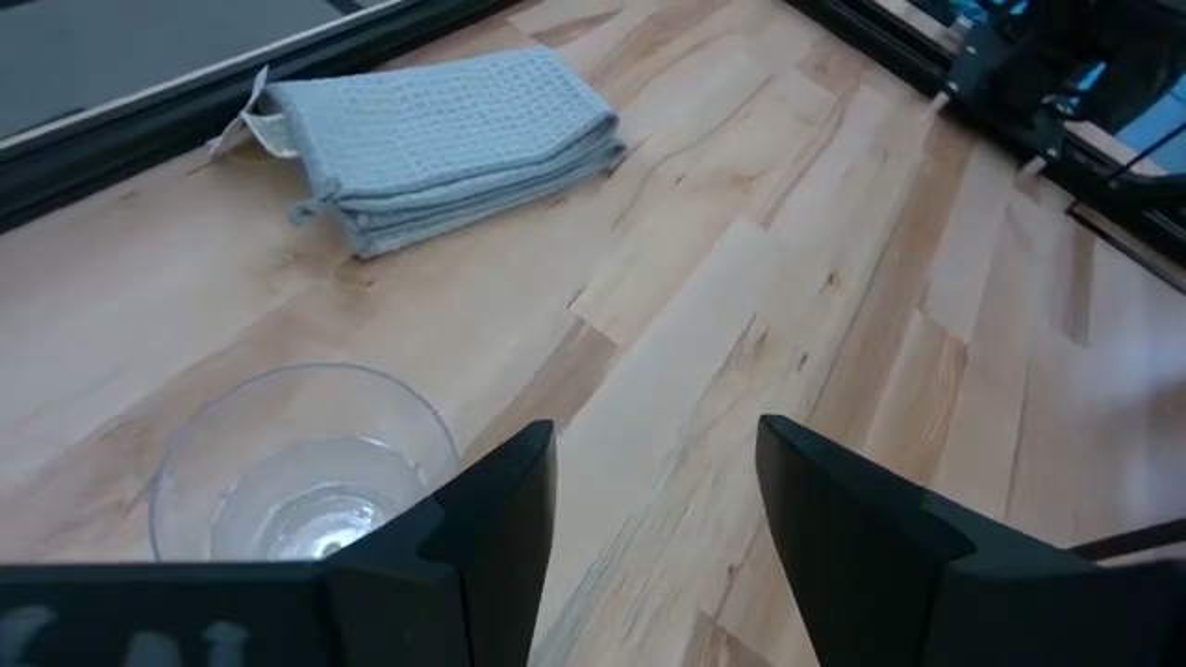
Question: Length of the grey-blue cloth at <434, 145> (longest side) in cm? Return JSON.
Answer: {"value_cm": 16.8}

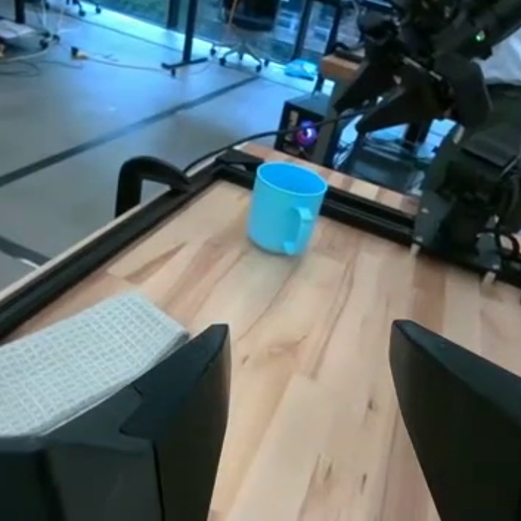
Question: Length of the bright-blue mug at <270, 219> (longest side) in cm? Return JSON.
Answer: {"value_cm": 11.4}

